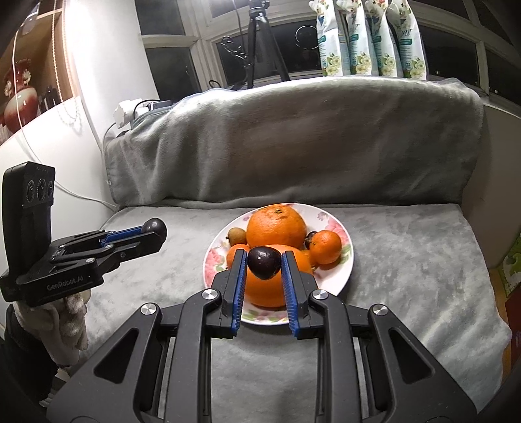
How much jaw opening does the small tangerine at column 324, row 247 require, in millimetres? about 37 millimetres
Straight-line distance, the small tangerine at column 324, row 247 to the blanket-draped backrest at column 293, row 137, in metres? about 0.160 metres
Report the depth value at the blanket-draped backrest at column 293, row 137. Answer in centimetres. about 27.1 centimetres
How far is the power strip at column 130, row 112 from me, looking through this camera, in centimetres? about 34.8 centimetres
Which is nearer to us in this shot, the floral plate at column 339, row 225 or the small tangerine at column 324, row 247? the small tangerine
